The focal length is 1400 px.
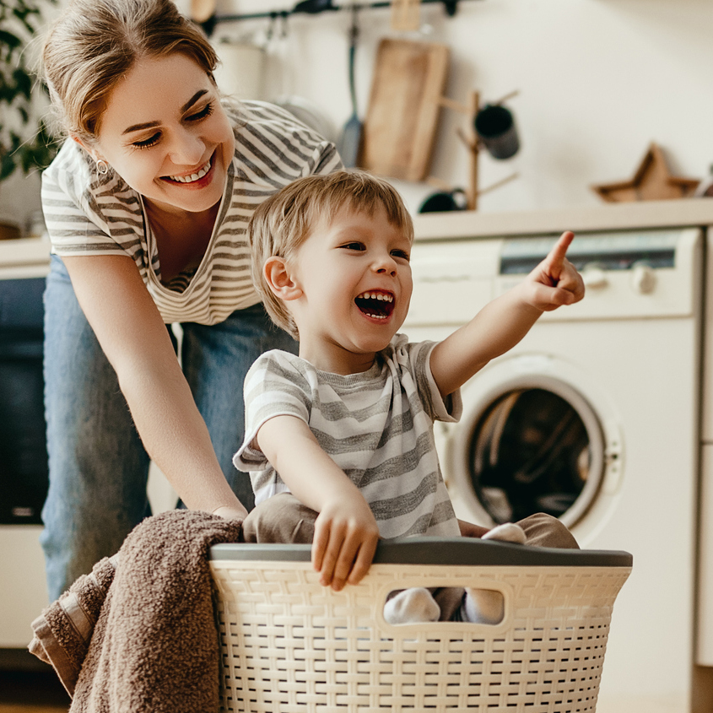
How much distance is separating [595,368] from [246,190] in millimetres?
870

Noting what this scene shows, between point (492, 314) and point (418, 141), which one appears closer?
point (492, 314)

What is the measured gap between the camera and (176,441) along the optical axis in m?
1.31

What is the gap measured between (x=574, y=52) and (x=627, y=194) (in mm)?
318

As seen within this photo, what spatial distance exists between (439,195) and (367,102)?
1.33ft

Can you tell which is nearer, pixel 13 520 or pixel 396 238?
pixel 396 238

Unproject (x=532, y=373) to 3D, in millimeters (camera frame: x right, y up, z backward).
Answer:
(269, -26, -2162)

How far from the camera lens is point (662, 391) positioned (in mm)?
2097

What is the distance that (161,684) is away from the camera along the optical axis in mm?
1030

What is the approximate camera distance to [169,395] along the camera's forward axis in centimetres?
134

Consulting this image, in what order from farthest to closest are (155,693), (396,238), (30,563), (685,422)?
(30,563) → (685,422) → (396,238) → (155,693)

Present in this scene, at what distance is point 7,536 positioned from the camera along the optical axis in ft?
8.12

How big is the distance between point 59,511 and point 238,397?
287 mm

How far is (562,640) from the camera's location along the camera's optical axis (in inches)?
42.0

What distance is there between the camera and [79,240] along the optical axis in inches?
56.0

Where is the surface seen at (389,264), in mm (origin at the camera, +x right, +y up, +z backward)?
(28, 78, -1192)

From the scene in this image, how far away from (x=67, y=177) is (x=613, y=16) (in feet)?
5.18

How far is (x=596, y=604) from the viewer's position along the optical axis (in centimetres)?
109

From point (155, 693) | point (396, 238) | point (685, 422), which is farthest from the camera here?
point (685, 422)

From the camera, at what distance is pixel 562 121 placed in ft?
9.06

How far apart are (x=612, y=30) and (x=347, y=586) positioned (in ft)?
6.48

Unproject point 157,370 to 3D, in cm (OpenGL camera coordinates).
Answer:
(-19, -1, -136)

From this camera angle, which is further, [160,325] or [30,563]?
[30,563]
